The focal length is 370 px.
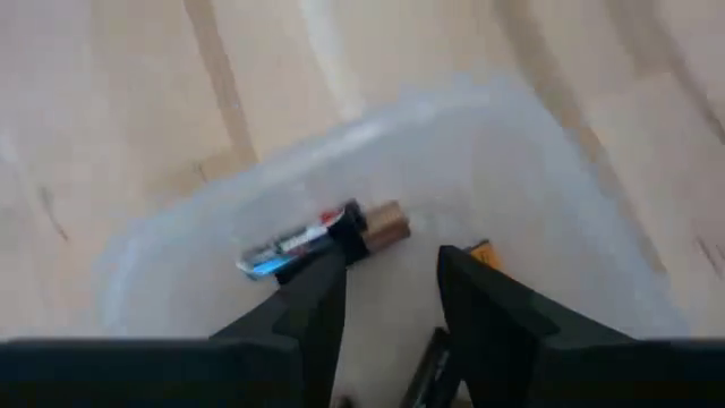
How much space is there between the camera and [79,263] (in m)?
0.136

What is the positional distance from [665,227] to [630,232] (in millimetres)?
10

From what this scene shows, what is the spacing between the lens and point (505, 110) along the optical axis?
133 mm

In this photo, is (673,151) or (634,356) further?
(673,151)

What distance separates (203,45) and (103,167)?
0.204 feet

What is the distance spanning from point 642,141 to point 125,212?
19.1 cm

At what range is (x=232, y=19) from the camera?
5.86 inches

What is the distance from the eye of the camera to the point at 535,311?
0.067 meters

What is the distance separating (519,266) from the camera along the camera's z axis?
0.434 ft

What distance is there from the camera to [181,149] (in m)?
0.140

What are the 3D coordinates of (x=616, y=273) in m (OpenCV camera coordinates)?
(0.091, 0.025, 0.131)

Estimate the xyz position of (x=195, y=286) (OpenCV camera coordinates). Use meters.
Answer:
(-0.060, 0.029, 0.130)

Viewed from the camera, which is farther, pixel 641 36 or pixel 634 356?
pixel 641 36

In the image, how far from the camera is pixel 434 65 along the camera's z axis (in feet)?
0.446

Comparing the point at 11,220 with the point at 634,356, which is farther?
the point at 11,220

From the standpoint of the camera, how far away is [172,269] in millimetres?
132

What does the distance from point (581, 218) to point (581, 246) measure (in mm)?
10
